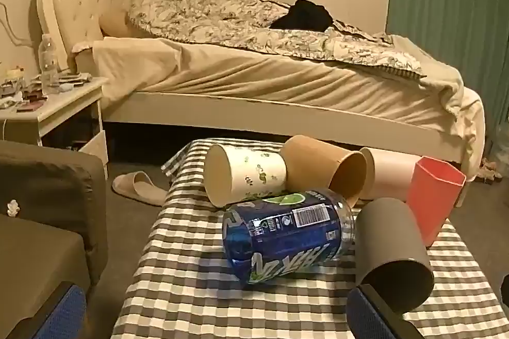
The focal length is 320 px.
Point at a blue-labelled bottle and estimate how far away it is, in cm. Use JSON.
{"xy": [274, 237], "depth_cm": 24.5}
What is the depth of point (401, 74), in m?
1.082
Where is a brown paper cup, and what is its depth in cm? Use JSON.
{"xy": [317, 165], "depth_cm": 33.8}
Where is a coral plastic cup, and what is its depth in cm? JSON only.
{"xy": [437, 183], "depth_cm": 27.6}
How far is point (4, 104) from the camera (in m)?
0.817
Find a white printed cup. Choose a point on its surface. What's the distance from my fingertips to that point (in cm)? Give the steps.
Where the fingertips would meet: pixel (214, 278), depth ≈ 13.1 cm
White printed cup: pixel (236, 174), depth ≈ 33.6 cm
Forward = object depth - fingertip depth = 33.6 - 13.1 = 20.5 cm
Right of the fingertips ≈ 2.3 cm
Down from the fingertips ≈ -5.7 cm
Straight-line distance = √(forward² + right² + down²) = √(20.5² + 2.3² + (-5.7)²) = 21.4 cm
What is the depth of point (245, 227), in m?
0.246
